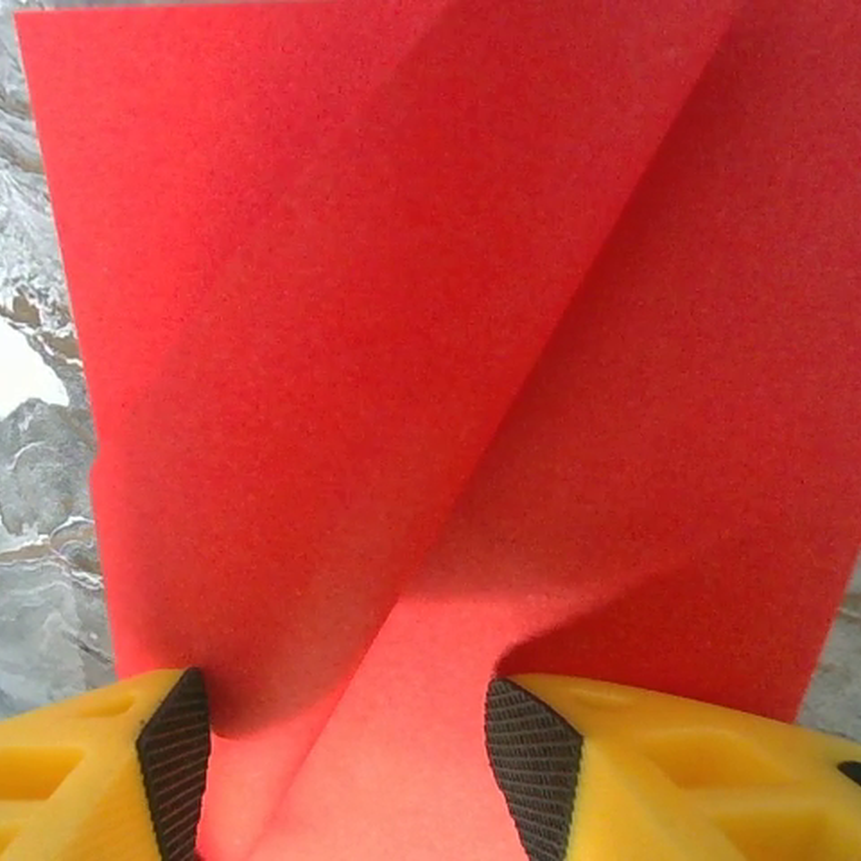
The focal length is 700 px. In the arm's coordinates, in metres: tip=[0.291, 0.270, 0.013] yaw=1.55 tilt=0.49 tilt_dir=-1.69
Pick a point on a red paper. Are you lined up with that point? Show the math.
Red paper: pixel (338, 214)
Where the gripper would land: (380, 670)
Gap right in the picture ≈ -0.003 m
Gap up in the picture ≈ 0.062 m
Picture right, in the arm's axes = (cos(yaw), sin(yaw)) = (cos(1.55), sin(1.55)) = (0.021, 1.000)
Picture up, in the arm's axes = (-sin(yaw), cos(yaw)) = (-1.000, 0.021)
Move = gap right × picture right + gap up × picture up = -0.003 × (0.021, 1.000) + 0.062 × (-1.000, 0.021) = (-0.062, -0.002) m
New position = tip + move = (0.291, 0.270) + (-0.062, -0.002) = (0.229, 0.268) m
Length of the move = √((-0.062)² + (-0.002)²) = 0.062 m
Lined up (within 0.02 m)? 0.062 ≥ 0.02, so no
